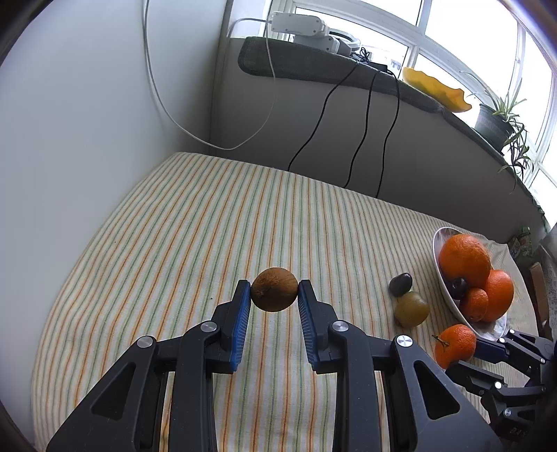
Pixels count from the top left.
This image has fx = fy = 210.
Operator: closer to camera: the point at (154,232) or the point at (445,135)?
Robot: The point at (154,232)
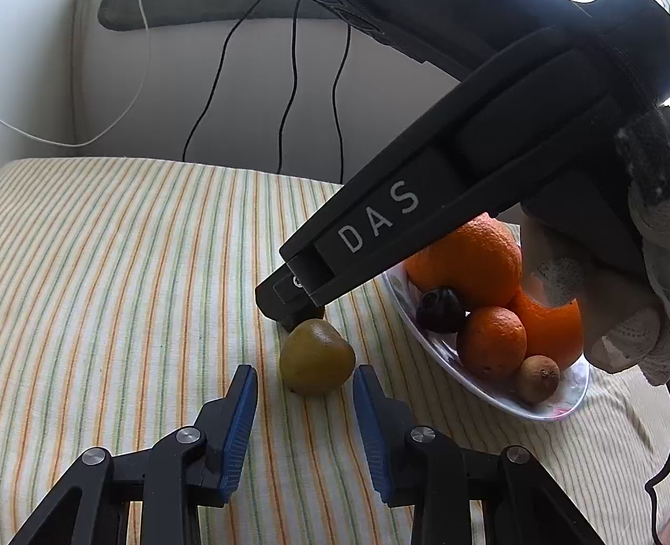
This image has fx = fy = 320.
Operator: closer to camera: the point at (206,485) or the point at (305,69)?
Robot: The point at (206,485)
